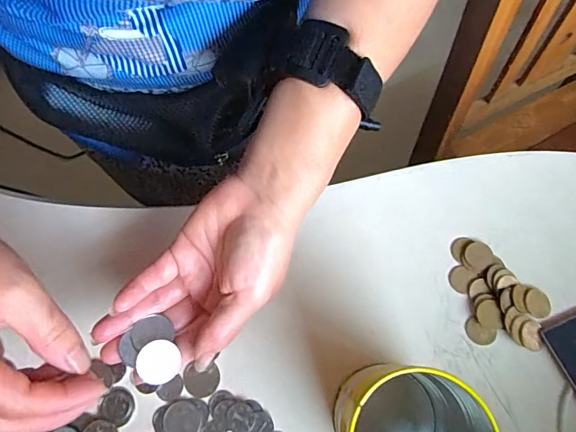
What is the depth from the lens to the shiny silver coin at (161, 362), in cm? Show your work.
Edges: (135, 362), (182, 362)
Actual size parallel to the image plane ≈ 2.7 cm
Apparent size = 182 - 135 = 47 px
Focal length ≈ 440 px
Distance from the camera = focal length * actual size / apparent size = 440 * 2.7 / 47 = 25.3 cm
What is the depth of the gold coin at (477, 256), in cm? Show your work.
Edges: (465, 265), (489, 246)
Actual size parallel to the image plane ≈ 2.2 cm
Apparent size = sqrt((489 - 465)^2 + (265 - 246)^2) = 31 px
Distance from the camera = focal length * actual size / apparent size = 440 * 2.2 / 31 = 31.2 cm
